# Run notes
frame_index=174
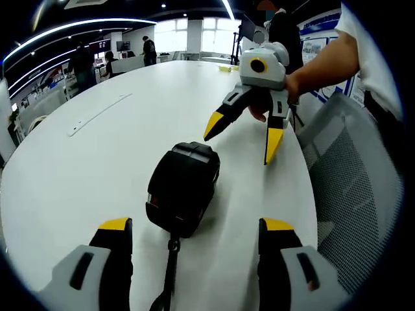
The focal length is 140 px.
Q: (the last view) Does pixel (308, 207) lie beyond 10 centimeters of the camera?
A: Yes.
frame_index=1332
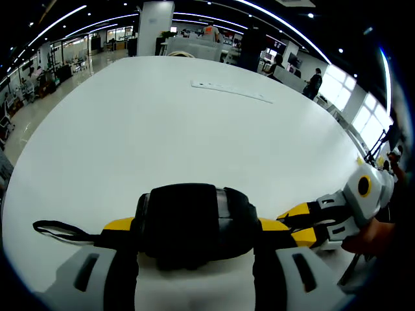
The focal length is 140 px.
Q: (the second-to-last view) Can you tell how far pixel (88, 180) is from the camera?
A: 16.5 centimeters.
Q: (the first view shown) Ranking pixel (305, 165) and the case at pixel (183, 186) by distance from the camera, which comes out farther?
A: Pixel (305, 165).
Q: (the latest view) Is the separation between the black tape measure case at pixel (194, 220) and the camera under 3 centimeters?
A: No.
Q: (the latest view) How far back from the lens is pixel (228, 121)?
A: 26.9 centimeters.
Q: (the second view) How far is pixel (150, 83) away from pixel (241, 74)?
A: 53.3 centimeters.
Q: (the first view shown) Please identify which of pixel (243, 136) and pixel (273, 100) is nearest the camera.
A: Pixel (273, 100).
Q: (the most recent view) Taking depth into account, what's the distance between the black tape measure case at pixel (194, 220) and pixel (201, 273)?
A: 9.3 centimeters.
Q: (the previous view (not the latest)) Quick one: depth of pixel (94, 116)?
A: 31.0 centimeters.
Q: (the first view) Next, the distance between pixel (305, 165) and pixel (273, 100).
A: 15.2 centimeters.
